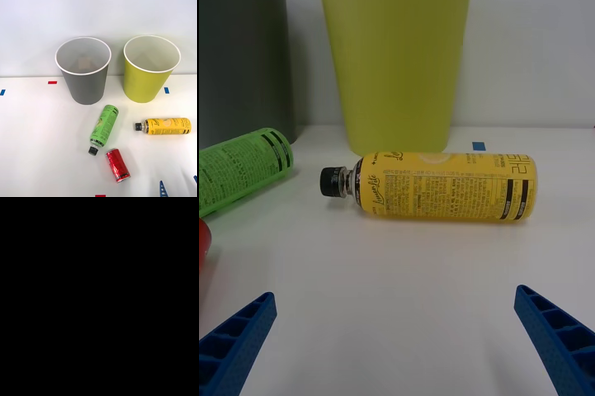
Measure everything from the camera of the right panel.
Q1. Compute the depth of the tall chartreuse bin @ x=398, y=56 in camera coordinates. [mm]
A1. 388 mm

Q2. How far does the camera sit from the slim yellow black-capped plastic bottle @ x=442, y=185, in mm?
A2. 295 mm

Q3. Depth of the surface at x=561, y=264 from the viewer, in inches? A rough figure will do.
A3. 11 in

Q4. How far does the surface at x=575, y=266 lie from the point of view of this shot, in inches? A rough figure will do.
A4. 11 in

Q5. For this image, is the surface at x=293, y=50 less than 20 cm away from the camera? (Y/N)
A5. N

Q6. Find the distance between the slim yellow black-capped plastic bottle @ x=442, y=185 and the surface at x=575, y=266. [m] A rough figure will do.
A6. 0.13 m

